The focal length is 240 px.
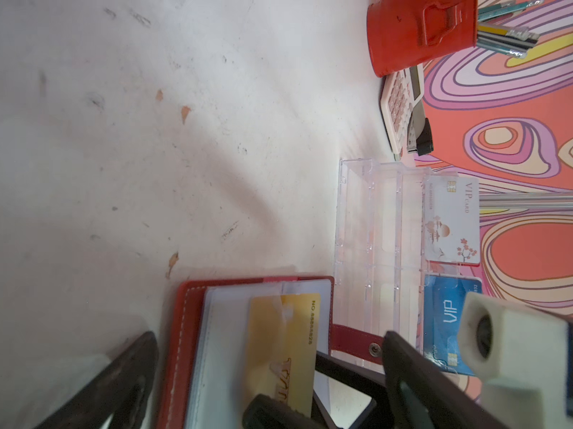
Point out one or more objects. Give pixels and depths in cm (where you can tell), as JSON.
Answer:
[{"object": "blue card", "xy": [448, 319], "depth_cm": 26.2}, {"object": "clear stand", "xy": [377, 222]}]

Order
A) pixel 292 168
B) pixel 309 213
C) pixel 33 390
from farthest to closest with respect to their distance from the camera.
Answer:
pixel 309 213 > pixel 292 168 > pixel 33 390

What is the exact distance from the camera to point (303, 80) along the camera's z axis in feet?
0.62

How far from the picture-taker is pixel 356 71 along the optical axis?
0.980 feet

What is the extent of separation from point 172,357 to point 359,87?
32.2cm

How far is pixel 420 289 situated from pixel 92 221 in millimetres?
288

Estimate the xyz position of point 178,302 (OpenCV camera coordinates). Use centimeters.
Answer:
(-4.7, 3.6, 10.2)

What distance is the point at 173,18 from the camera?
0.10 meters

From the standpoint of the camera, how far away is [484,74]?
1.667ft

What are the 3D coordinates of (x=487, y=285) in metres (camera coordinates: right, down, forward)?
(0.571, 0.189, 0.733)

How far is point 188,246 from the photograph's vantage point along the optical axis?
10.8cm

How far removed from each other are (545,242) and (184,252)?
97.4 cm

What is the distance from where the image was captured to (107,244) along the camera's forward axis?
8.1 cm

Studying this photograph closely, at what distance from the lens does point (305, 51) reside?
0.632ft

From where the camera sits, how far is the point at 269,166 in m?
0.15

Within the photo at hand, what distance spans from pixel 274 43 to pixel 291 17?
3.5 cm

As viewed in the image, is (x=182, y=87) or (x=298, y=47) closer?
(x=182, y=87)

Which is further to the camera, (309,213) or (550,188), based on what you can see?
(550,188)
